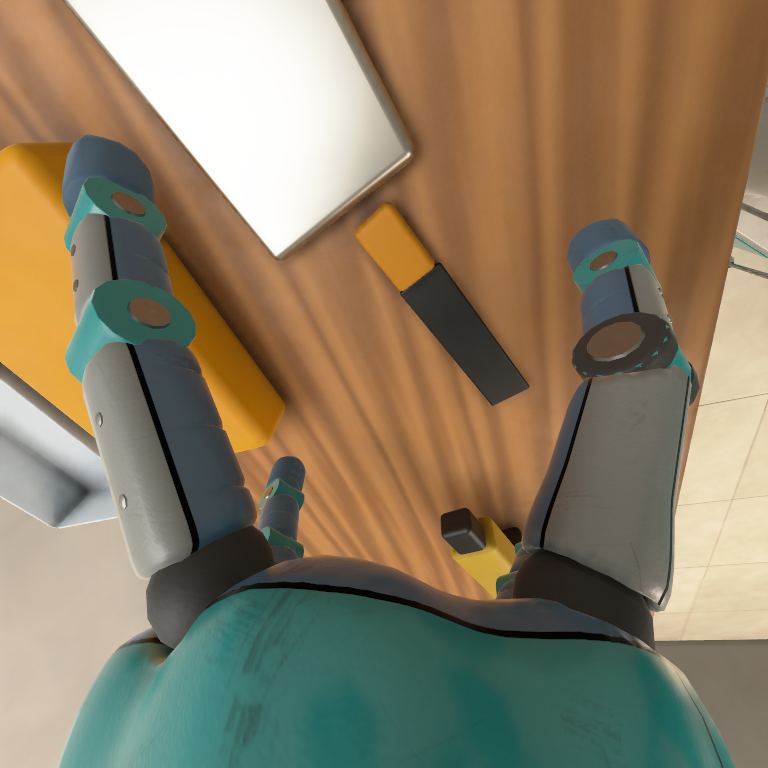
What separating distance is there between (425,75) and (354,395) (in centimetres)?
21.7

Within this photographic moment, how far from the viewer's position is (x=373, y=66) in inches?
6.32

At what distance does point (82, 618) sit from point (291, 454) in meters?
1.35

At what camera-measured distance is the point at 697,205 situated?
7.43 inches

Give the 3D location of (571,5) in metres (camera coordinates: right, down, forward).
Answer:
(0.085, -0.171, 0.148)

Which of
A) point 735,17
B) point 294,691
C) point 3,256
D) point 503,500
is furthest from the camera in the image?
point 503,500

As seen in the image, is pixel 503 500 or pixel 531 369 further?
pixel 503 500

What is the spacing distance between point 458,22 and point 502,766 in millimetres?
239

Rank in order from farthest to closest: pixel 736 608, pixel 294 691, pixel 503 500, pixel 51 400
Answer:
pixel 736 608 → pixel 503 500 → pixel 51 400 → pixel 294 691

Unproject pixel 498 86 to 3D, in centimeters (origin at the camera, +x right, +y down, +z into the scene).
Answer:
(5.8, -15.1, 16.6)

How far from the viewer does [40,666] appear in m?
0.97

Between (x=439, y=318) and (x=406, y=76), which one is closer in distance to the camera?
(x=406, y=76)

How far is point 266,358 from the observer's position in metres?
0.28

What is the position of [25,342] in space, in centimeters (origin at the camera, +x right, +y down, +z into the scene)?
(-24.3, -2.8, 22.3)

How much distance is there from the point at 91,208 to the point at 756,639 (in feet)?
12.21

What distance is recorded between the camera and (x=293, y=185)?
19.0 centimetres

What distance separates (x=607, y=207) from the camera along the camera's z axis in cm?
19.3

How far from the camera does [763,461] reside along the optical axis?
124.8 cm

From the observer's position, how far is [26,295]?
0.20 m

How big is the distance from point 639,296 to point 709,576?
2.63m

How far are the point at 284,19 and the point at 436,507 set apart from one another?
40.7 centimetres

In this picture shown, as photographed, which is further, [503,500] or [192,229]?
[503,500]

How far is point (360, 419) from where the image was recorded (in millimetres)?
313
